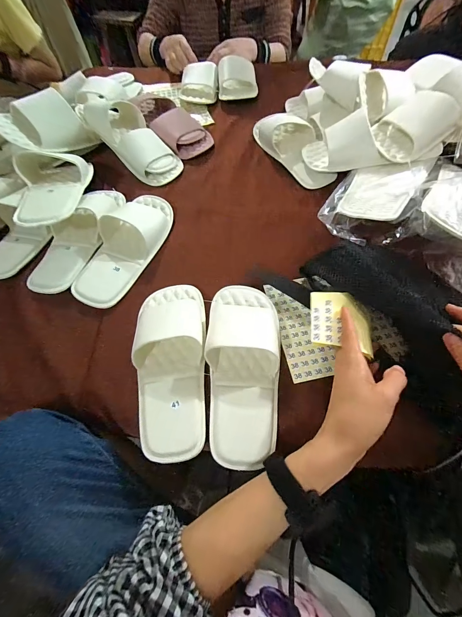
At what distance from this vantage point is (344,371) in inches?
11.51

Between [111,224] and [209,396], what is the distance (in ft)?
1.083

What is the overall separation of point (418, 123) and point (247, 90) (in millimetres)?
427

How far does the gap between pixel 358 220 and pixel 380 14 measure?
2109 mm

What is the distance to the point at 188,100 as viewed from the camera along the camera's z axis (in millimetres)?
690

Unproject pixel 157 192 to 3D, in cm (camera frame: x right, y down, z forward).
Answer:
(-14.5, -23.0, 54.7)

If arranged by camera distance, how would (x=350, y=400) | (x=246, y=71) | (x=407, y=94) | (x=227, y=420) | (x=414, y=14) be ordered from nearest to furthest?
1. (x=350, y=400)
2. (x=227, y=420)
3. (x=407, y=94)
4. (x=246, y=71)
5. (x=414, y=14)

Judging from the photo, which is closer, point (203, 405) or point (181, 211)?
point (203, 405)

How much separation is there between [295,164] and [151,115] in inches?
14.27

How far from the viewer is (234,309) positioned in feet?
1.296

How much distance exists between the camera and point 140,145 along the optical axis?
1.844 feet

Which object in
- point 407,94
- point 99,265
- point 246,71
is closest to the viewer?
point 99,265

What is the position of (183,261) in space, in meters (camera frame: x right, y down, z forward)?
(-0.084, -0.083, 0.488)

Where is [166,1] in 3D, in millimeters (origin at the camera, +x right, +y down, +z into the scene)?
(-196, -931, 841)

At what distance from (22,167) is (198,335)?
1.426ft

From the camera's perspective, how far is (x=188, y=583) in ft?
0.757

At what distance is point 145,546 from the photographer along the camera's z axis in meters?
0.245

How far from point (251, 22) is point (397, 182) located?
84.9 cm

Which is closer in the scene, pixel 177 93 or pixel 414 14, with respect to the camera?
pixel 177 93

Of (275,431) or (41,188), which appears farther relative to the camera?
(41,188)

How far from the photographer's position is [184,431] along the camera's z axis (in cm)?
33.1

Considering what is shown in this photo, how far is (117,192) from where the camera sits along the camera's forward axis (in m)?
0.545

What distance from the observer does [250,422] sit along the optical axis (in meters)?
0.330
